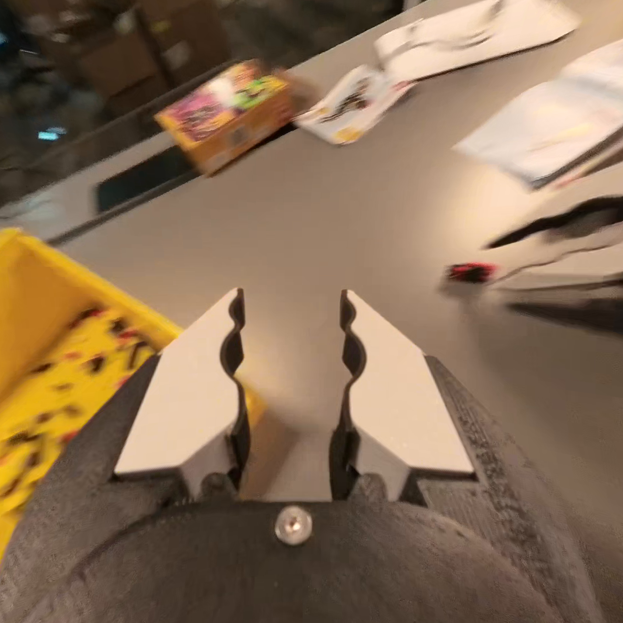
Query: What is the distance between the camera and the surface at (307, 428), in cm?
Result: 23.4 cm
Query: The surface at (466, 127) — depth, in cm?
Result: 37.4 cm
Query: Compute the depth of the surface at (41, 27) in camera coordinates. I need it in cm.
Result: 254.7 cm
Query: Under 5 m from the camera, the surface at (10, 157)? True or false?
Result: true
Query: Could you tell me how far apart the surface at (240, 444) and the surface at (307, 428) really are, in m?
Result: 0.175 m
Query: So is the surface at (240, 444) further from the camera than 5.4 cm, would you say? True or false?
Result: true
